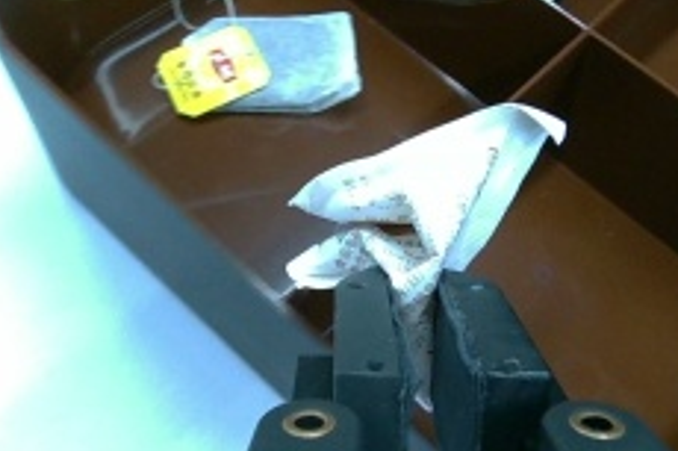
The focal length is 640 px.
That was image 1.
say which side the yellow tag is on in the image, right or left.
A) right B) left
B)
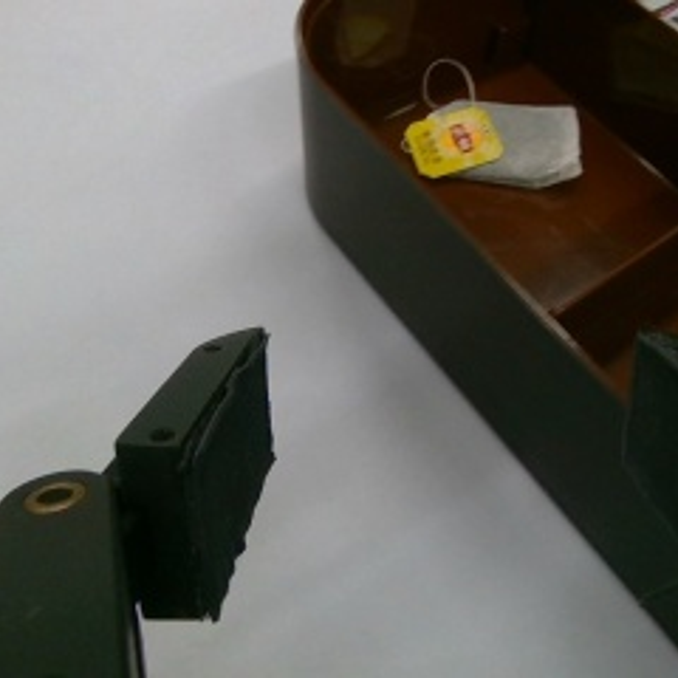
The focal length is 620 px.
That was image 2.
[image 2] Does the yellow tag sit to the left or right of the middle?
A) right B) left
A)
